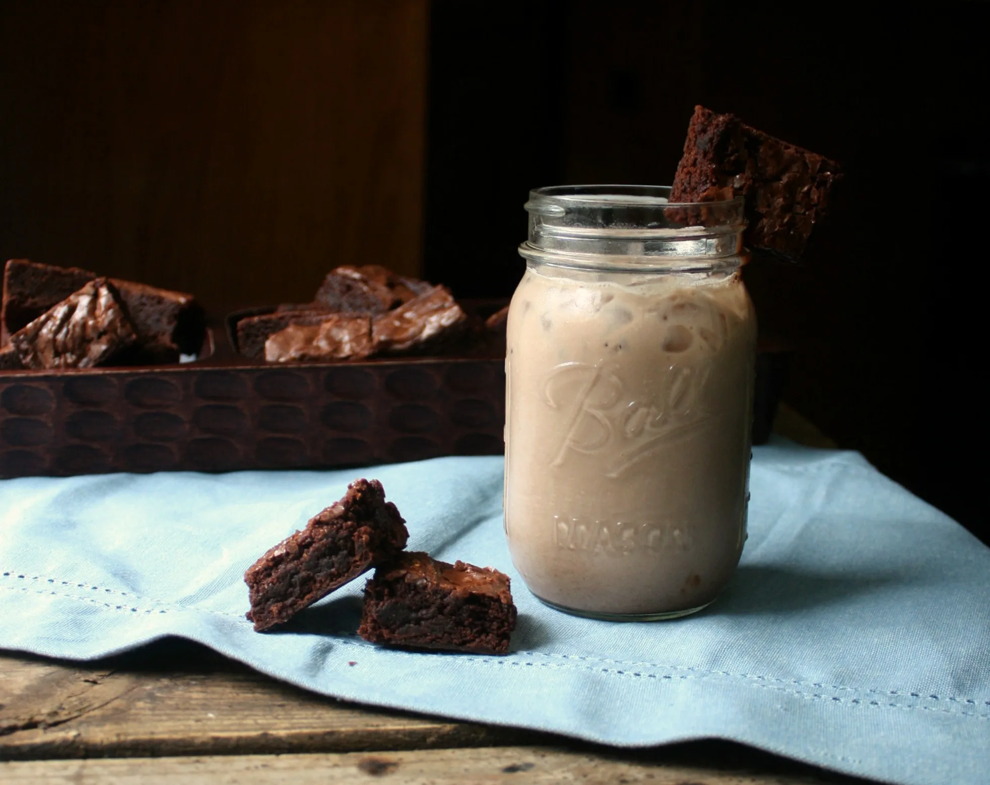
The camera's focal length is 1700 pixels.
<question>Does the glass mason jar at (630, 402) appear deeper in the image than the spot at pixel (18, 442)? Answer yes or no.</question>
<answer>No</answer>
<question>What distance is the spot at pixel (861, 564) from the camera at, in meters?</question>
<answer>The z-distance from the camera to the spot at pixel (861, 564) is 0.586 m.</answer>
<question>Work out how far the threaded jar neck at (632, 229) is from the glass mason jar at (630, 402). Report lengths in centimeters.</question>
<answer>Measured in 3D, the distance from the threaded jar neck at (632, 229) to the glass mason jar at (630, 402) is 5.3 cm.</answer>
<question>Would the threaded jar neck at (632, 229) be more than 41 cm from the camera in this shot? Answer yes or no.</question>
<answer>Yes</answer>
